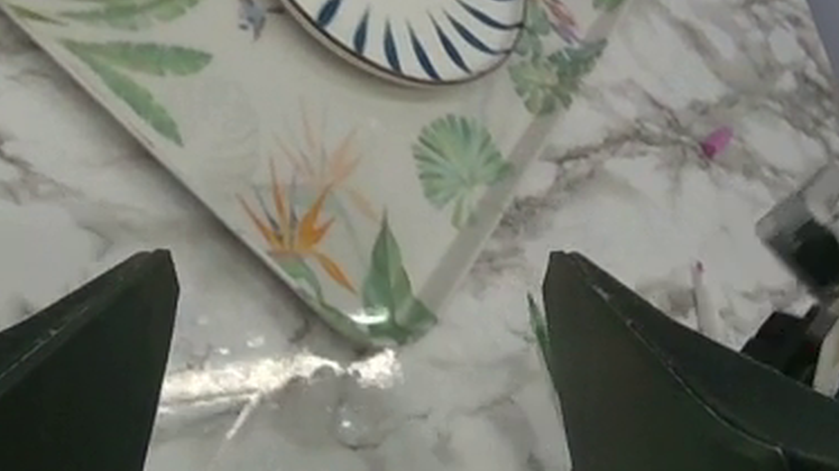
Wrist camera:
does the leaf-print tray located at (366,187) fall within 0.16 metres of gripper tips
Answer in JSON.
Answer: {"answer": false}
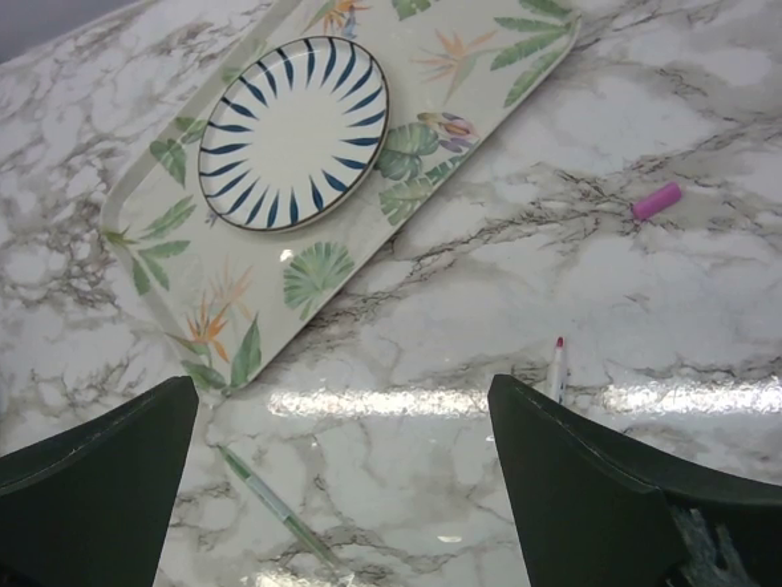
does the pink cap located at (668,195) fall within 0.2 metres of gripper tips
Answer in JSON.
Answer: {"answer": false}
